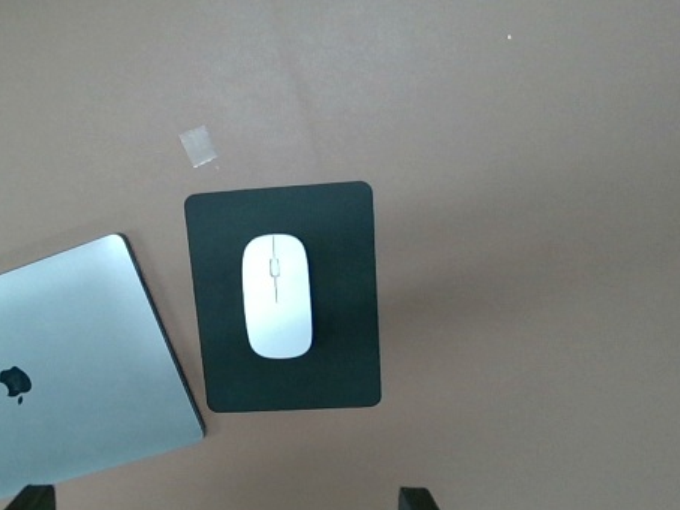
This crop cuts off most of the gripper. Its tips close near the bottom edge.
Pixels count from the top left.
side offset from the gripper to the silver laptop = 8.3 inches to the left
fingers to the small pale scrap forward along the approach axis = 13.5 inches
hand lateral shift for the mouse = 0.9 inches to the right
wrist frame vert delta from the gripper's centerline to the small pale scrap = 6.0 inches up
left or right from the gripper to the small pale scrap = left
